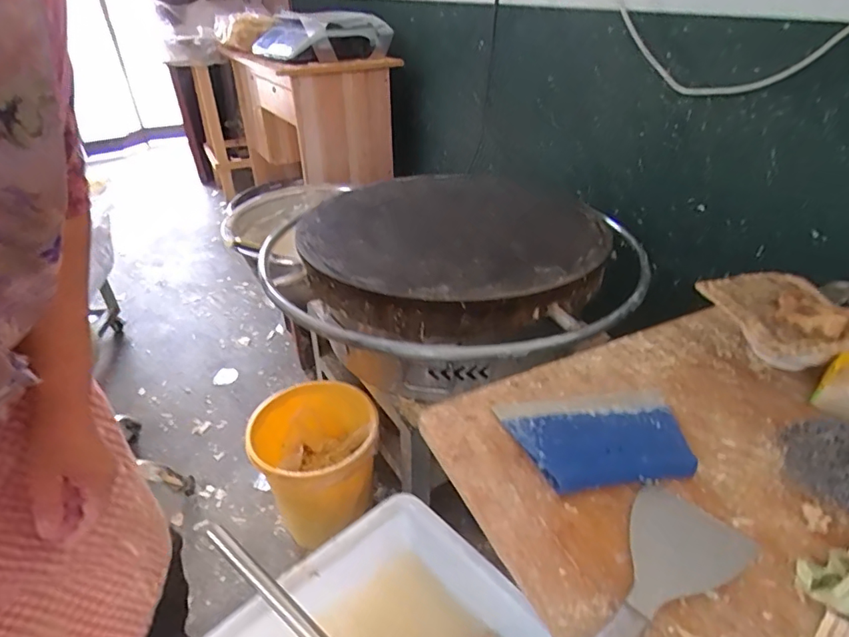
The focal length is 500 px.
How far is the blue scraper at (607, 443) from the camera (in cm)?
51.6
